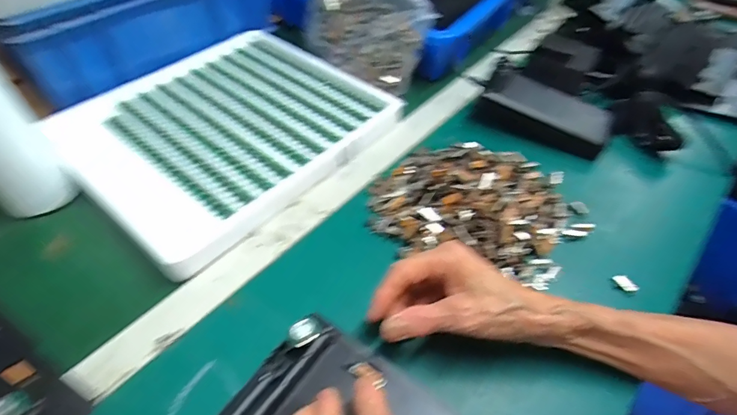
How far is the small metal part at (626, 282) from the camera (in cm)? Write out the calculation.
Endpoints: (615, 275), (635, 292)
Real size ≈ 2.3 cm
Size in pixels = sqrt((635 - 615)^2 + (292 - 275)^2) = 26 px
Focal length ≈ 430 px
Depth = focal length * real size / size in pixels = 430 * 2.3 / 26 = 38.0 cm
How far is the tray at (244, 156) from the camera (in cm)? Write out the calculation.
Endpoints: (160, 270), (398, 97)
Real size ≈ 35.1 cm
Size in pixels = sqrt((398 - 160)^2 + (270 - 97)^2) = 294 px
Depth = focal length * real size / size in pixels = 430 * 35.1 / 294 = 51.3 cm
